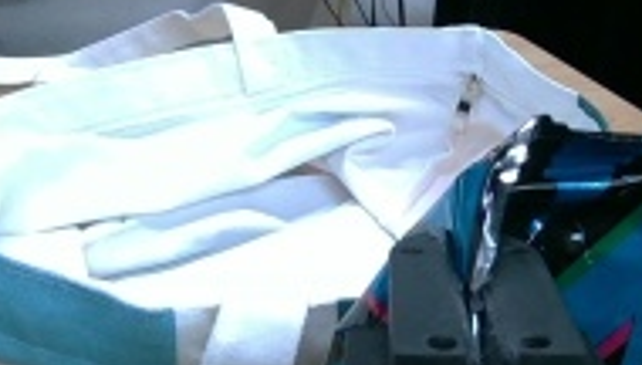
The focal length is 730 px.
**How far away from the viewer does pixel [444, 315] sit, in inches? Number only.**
3.4

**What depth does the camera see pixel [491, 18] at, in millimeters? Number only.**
1579

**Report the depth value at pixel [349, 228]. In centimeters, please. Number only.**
39.2

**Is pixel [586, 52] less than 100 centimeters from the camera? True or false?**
False

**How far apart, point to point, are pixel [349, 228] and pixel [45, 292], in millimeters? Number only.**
207

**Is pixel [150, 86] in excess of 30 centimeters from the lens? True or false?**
True

